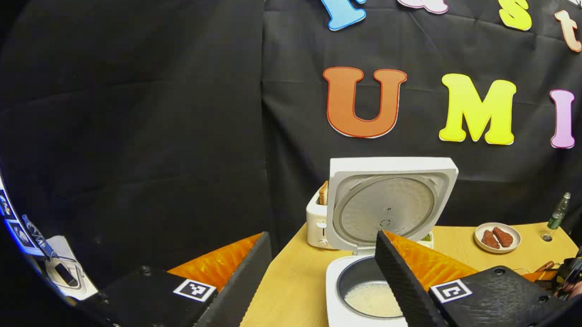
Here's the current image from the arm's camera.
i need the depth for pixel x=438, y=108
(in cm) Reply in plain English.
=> It's about 68.9 centimetres away.
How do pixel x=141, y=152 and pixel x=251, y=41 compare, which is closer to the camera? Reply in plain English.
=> It looks like pixel x=141, y=152 is nearer.
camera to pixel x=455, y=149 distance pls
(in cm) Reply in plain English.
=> Somewhere near 69.8 centimetres.
